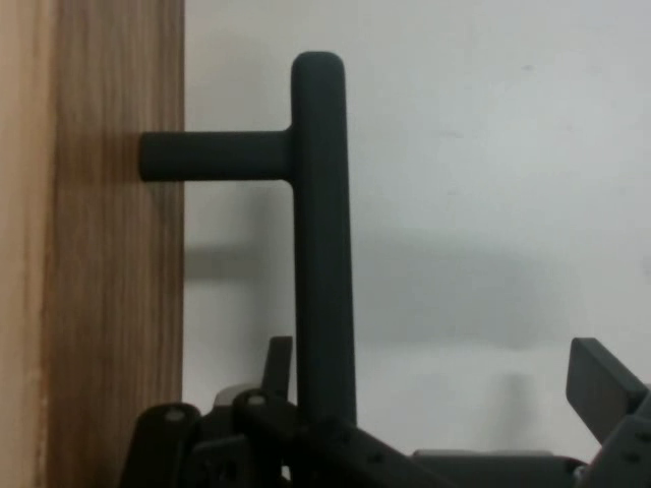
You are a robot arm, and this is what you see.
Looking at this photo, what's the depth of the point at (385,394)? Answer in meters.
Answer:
approx. 0.233 m
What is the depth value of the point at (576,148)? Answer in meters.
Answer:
approx. 0.241 m
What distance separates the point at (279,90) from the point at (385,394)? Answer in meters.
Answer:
approx. 0.128 m
